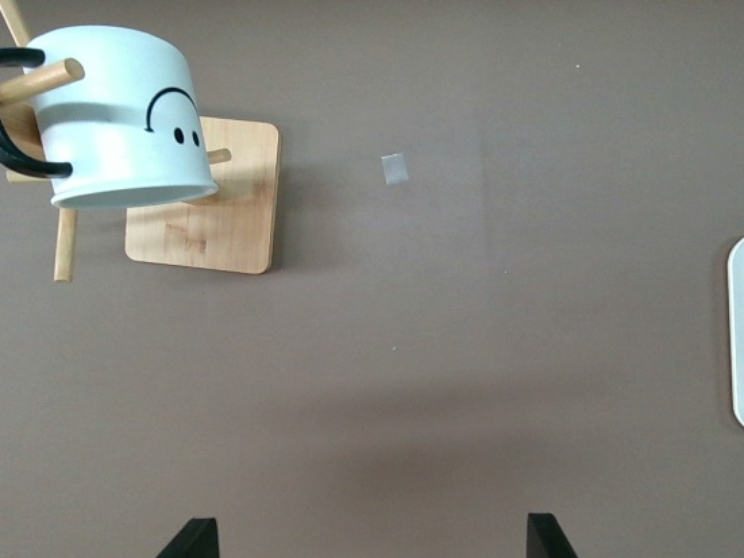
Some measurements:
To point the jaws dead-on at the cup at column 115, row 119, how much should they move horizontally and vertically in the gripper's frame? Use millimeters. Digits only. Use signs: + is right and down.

(-151, -167)

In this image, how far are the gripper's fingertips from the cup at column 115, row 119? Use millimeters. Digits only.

263

